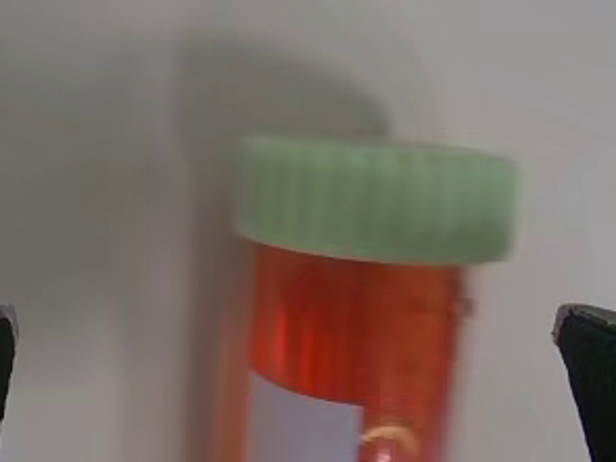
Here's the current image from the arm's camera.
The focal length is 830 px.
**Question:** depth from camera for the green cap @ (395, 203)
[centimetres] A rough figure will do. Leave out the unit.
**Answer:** 10

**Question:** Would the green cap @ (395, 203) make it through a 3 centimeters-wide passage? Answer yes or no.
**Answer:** Yes

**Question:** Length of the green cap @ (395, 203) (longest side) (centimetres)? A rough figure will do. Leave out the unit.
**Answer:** 3

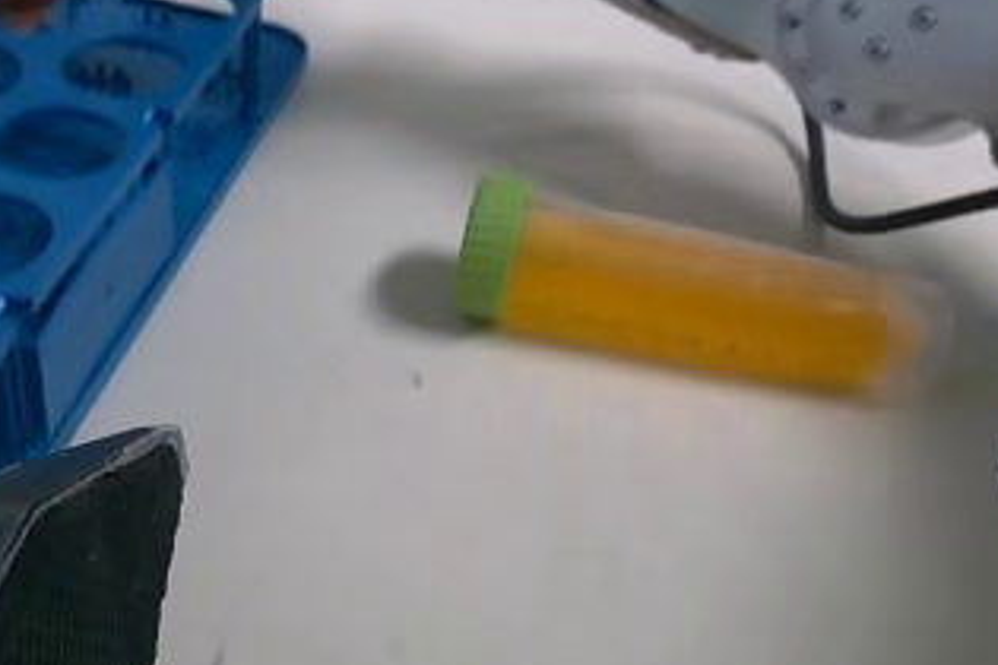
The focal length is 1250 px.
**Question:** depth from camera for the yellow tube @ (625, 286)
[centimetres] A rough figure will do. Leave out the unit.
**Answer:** 29

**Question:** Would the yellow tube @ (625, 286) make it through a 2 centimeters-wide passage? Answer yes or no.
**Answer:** No

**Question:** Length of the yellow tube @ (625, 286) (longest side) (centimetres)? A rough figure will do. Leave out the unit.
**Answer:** 11

